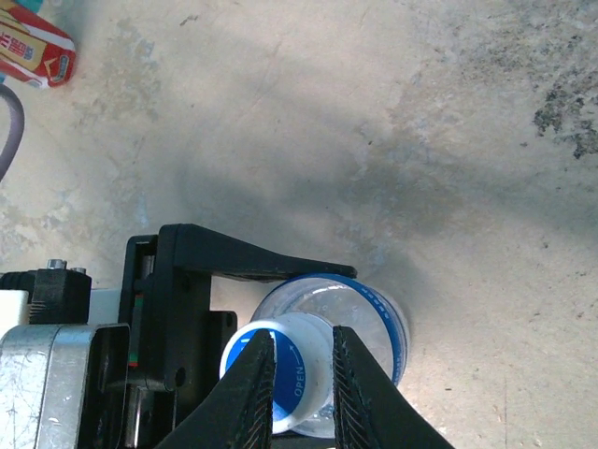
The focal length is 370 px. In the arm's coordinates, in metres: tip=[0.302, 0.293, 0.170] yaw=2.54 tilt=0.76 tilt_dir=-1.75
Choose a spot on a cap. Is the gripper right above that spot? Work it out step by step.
Cap: pixel (308, 383)
Where the gripper would land: (307, 346)
Gap right in the picture ≈ 0.000 m
Gap up in the picture ≈ -0.009 m
Picture right, in the arm's axes = (cos(yaw), sin(yaw)) = (cos(2.54), sin(2.54)) = (-0.824, 0.566)
Picture up, in the arm's axes = (-sin(yaw), cos(yaw)) = (-0.566, -0.824)
Move = gap right * picture right + gap up * picture up = 0.000 * (-0.824, 0.566) + (-0.009) * (-0.566, -0.824) = (0.005, 0.007) m
Target = tip + move = (0.302, 0.293) + (0.005, 0.007) = (0.307, 0.300) m
Length of the move = sqrt(0.005^2 + 0.007^2) = 0.009 m
Lined up (within 0.02 m)? 0.009 < 0.02, so yes
